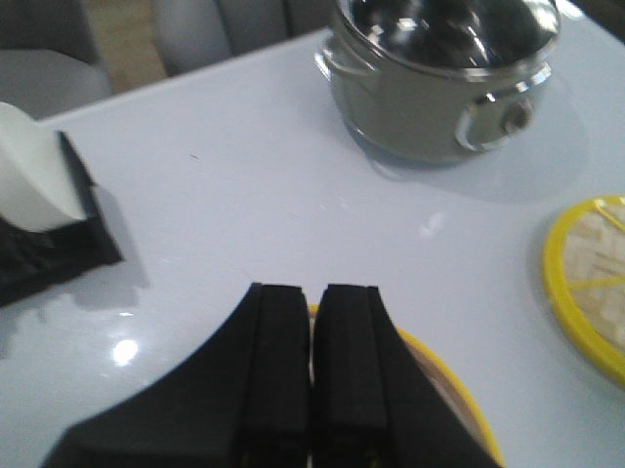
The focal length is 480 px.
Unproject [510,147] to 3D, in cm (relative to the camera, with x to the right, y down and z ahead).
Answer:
(24.9, -8.2, 60.9)

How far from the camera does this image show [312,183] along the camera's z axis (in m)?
0.564

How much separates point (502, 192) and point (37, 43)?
108.0 centimetres

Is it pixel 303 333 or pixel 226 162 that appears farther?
pixel 226 162

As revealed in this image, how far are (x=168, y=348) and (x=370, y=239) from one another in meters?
0.233

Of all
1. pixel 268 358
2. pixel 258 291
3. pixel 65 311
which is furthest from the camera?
pixel 65 311

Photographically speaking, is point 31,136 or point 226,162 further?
point 226,162

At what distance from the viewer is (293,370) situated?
8.3 centimetres

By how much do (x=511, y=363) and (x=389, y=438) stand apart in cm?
43.1

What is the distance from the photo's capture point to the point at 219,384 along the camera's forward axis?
0.076m

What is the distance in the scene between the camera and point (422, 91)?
1.596ft

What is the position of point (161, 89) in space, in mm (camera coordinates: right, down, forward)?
(-202, -164, 640)

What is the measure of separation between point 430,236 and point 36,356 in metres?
0.405

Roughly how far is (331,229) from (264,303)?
1.400 ft

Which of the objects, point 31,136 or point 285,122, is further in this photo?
point 285,122

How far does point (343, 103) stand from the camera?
57.8 cm

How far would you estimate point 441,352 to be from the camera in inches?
17.92

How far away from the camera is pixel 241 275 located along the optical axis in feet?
1.620

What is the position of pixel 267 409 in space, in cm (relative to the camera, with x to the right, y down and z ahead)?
(-0.7, 3.0, 7.4)

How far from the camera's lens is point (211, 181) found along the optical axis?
56.0 cm

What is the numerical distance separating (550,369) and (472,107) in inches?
10.39

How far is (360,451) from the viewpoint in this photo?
0.241 feet

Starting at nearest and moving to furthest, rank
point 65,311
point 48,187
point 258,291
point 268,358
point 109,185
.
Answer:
point 268,358, point 258,291, point 48,187, point 65,311, point 109,185
